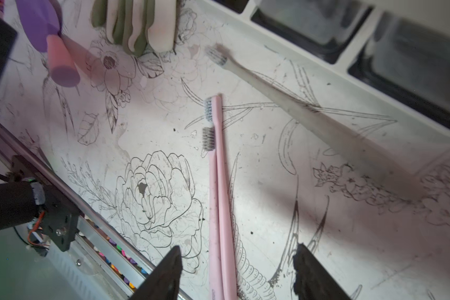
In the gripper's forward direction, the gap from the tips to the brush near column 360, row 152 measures 1.8 inches.
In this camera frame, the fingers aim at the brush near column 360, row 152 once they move up.
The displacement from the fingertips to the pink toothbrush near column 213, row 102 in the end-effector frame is 0.9 inches left, 2.2 inches up and 3.9 inches forward.
